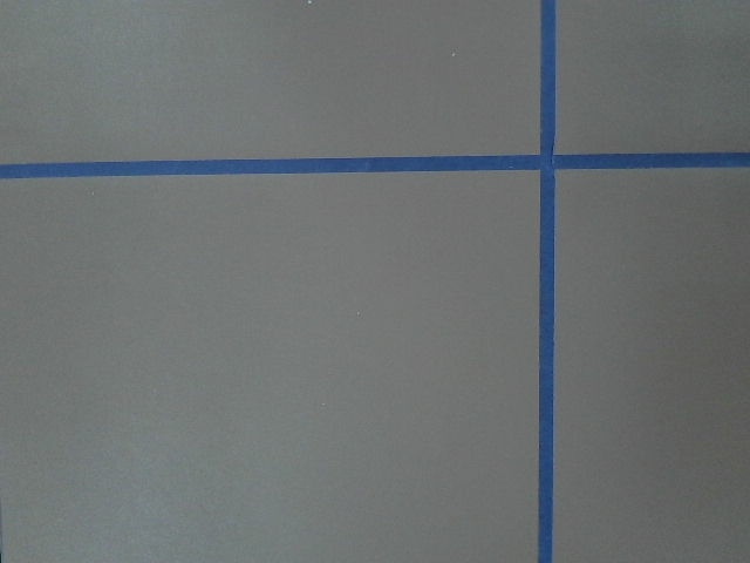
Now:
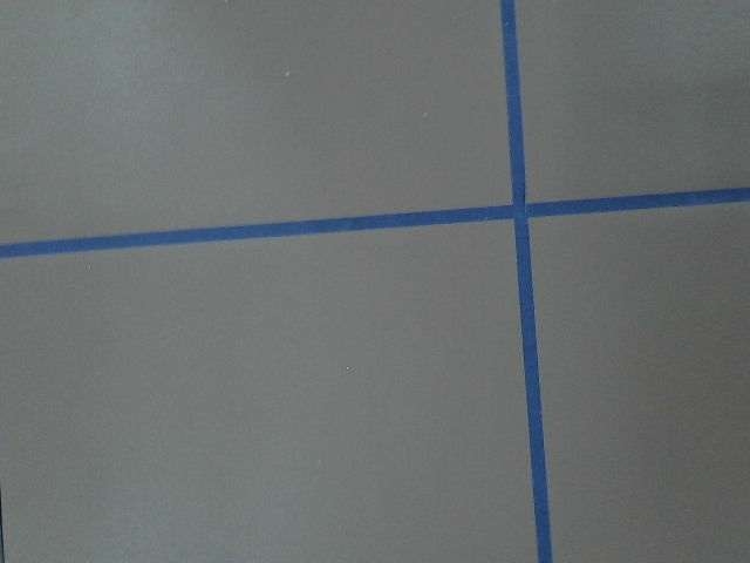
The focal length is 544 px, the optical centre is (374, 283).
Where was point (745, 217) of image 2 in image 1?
out of view
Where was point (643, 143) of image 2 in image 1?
[681, 98]
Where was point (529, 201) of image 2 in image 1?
[557, 152]
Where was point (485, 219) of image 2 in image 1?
[510, 169]
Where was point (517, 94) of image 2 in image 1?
[554, 37]
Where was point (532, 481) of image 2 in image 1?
[537, 438]
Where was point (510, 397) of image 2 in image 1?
[521, 353]
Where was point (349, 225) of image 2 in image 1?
[368, 166]
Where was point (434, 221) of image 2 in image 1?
[456, 167]
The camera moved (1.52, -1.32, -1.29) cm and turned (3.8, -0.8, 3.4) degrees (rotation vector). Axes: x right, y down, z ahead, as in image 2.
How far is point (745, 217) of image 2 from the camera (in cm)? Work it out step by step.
In image 1: out of view, so can't triangulate
Estimated depth ~ 37.8 cm
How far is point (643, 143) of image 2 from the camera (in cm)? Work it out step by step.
In image 1: (681, 98)
Lens distortion: small
Corrected for the turn = (681, 98) rotated by (-3.8, 0.8, -3.4) degrees = (674, 118)
Disparity in x = 674 - 643 = 31 px
Pixels from centre = 674 - 374 = 300 px
Depth = (focal length * move right - pixels from centre * move ahead) / disparity = (544 * 1.52 - 300 * (-1.29)) / 31 = (826.88 - (-387)) / 31 = 1213.88 / 31 = 39.2 cm
